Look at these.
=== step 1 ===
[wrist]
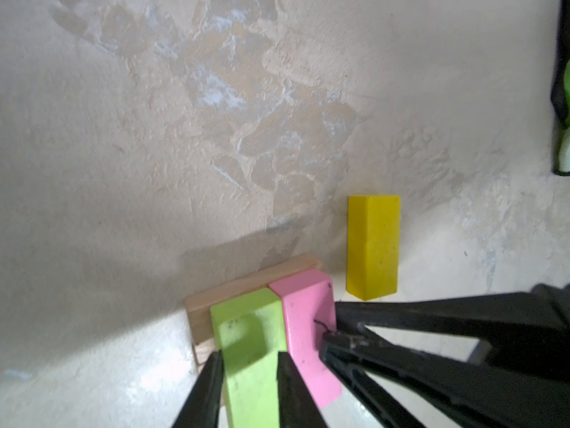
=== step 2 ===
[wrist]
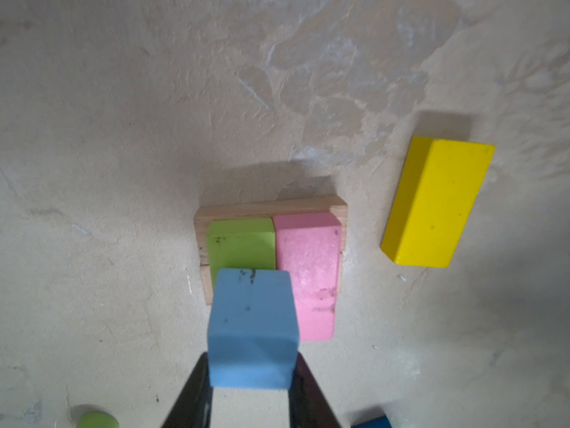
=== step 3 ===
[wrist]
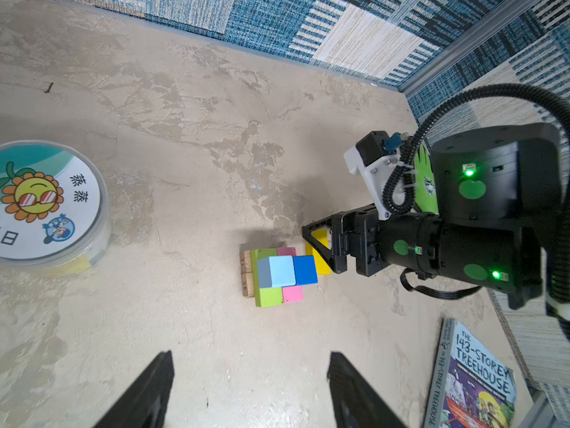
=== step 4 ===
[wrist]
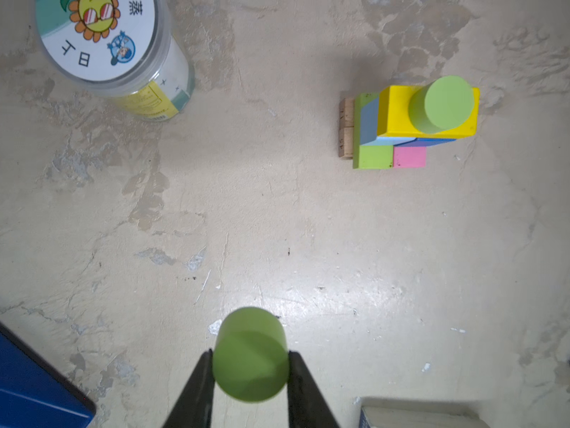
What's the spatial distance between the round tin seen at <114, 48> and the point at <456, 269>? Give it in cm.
34.8 cm
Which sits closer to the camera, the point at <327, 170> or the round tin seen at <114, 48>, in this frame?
the round tin seen at <114, 48>
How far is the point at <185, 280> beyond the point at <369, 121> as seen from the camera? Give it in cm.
3.9 cm
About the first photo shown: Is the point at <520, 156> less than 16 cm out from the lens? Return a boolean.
false
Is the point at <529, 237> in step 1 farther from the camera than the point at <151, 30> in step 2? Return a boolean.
true
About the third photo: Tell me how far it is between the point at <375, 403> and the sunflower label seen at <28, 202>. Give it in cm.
21.0 cm
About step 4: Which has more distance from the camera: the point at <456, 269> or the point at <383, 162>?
the point at <456, 269>
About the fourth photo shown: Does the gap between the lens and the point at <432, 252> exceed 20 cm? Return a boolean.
true
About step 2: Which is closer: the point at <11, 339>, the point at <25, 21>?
the point at <25, 21>
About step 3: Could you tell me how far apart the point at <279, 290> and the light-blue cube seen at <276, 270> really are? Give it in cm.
3.9 cm
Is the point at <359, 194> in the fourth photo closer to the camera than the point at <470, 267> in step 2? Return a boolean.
false
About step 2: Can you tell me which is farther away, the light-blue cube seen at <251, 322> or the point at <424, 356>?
the point at <424, 356>
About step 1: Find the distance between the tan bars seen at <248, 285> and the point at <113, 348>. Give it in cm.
6.6 cm
